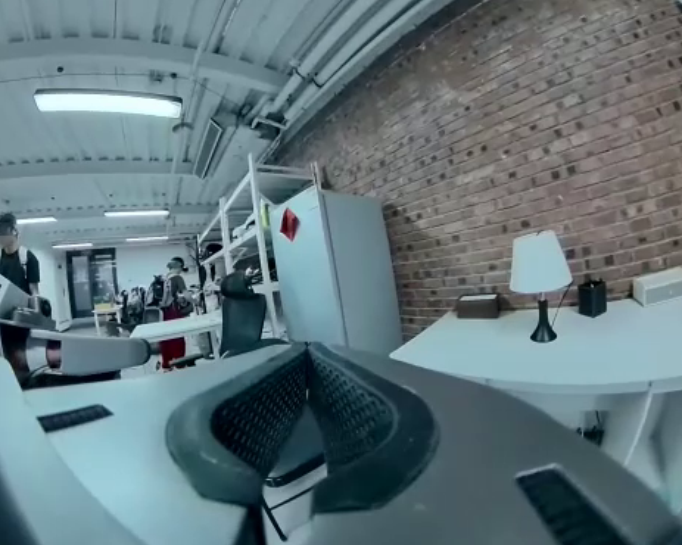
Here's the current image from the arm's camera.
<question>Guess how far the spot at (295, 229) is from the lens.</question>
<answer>Approximately 1.19 metres</answer>
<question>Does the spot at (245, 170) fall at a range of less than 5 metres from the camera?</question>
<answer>Yes</answer>
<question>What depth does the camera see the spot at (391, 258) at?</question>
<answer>Approximately 1.53 metres</answer>
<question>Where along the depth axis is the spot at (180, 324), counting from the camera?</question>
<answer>Approximately 1.79 metres</answer>
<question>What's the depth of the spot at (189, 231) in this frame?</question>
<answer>Approximately 4.02 metres</answer>
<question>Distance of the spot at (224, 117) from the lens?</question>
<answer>Approximately 1.72 metres</answer>
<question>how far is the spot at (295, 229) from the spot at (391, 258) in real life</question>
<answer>Approximately 0.70 metres</answer>
